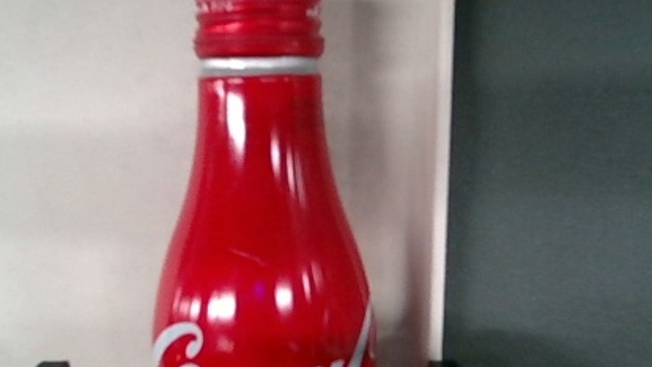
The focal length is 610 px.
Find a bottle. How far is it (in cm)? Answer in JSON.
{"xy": [265, 329], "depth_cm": 13.2}
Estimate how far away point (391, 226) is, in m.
0.174
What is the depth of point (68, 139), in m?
0.185
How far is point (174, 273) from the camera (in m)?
0.146
